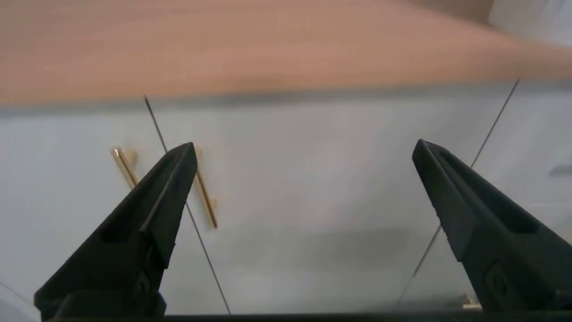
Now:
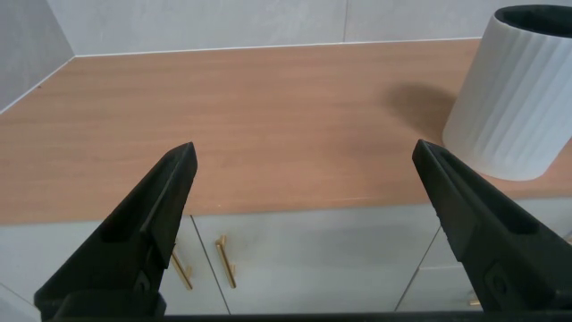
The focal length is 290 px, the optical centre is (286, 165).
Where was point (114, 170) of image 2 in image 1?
[46, 43]
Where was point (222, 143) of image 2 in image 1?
[198, 23]
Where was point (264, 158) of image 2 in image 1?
[254, 31]
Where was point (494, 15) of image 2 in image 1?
out of view
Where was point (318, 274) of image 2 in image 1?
[326, 213]
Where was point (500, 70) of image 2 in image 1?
out of view
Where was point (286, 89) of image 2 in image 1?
out of view
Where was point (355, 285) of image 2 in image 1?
[372, 237]
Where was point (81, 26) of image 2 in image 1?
out of view
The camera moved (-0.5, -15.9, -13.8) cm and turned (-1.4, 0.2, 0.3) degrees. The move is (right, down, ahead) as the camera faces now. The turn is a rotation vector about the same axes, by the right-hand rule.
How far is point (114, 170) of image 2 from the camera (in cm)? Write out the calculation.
In image 1: (46, 43)
Lens distortion: too large to triangulate
Depth ≈ 46.7 cm
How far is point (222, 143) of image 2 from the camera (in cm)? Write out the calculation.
In image 1: (198, 23)
Lens distortion: small
With the camera's turn undone = (198, 23) rotated by (1.4, -0.2, -0.3) degrees = (195, 14)
Disparity in y = 14 − 143 = -129 px
Pixels from centre = 14 − 165 = -151 px
Depth = (focal length × move down − pixels from centre × move ahead) ÷ disparity = (290 × (-15.9) − (-151) × (-13.8)) ÷ (-129) = (-4611 − 2083.8) ÷ (-129) = -6694.8 ÷ (-129) = 51.9 cm
